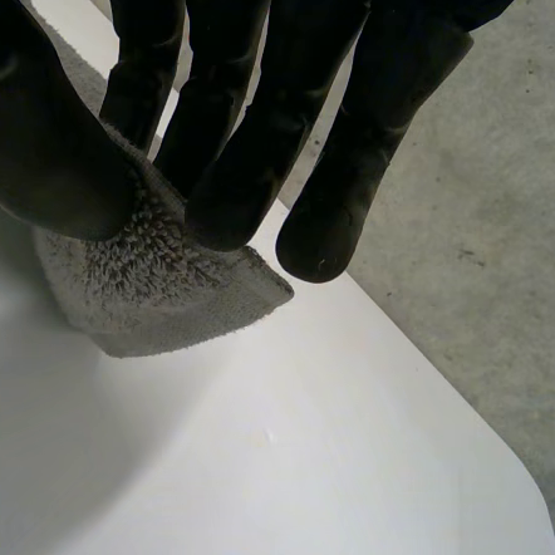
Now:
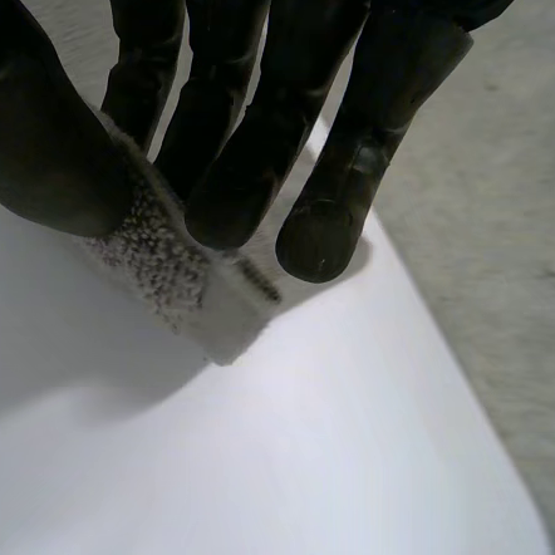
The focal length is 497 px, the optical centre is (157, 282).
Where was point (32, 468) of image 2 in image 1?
[86, 476]
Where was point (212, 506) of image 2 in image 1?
[228, 488]
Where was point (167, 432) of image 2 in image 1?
[179, 437]
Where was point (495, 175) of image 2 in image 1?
[399, 182]
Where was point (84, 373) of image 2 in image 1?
[106, 402]
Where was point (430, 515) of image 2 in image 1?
[417, 475]
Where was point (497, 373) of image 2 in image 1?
[451, 347]
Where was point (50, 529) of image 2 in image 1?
[110, 517]
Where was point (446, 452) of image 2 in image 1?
[421, 422]
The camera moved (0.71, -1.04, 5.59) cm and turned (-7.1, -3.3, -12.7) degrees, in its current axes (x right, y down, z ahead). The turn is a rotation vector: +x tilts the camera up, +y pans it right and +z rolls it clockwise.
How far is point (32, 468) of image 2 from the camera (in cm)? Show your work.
Same point in image 1: (86, 476)
Lens distortion: small
Corrected for the turn = (86, 476) rotated by (7.1, 3.3, 12.7) degrees = (85, 391)
Parallax in y = 391 - 468 = -77 px
Pixels from centre = 391 - 282 = 109 px
Depth = (focal length * move down - pixels from centre * move ahead) / parallax = (497 * (-1.04) - 109 * 5.59) / (-77) = (-516.88 - 609.31) / (-77) = -1126.19 / (-77) = 14.6 cm
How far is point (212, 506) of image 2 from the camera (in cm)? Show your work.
Same point in image 1: (228, 488)
Lens distortion: small
Corrected for the turn = (228, 488) rotated by (7.1, 3.3, 12.7) degrees = (215, 434)
Parallax in y = 434 - 506 = -72 px
Pixels from centre = 434 - 282 = 152 px
Depth = (focal length * move down - pixels from centre * move ahead) / parallax = (497 * (-1.04) - 152 * 5.59) / (-72) = (-516.88 - 849.68) / (-72) = -1366.56 / (-72) = 19.0 cm
